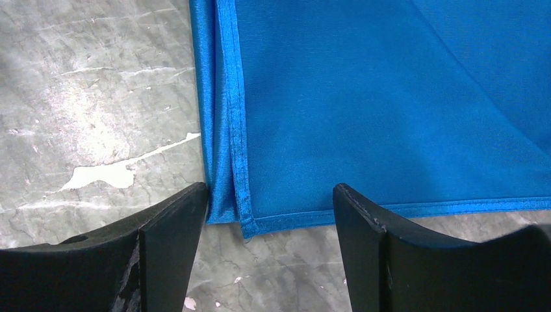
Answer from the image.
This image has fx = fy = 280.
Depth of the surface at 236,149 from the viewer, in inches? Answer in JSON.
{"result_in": 5.6}
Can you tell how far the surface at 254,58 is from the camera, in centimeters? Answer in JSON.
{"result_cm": 15.0}
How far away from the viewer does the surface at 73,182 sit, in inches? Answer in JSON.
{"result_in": 5.6}
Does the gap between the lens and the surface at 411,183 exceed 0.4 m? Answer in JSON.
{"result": false}
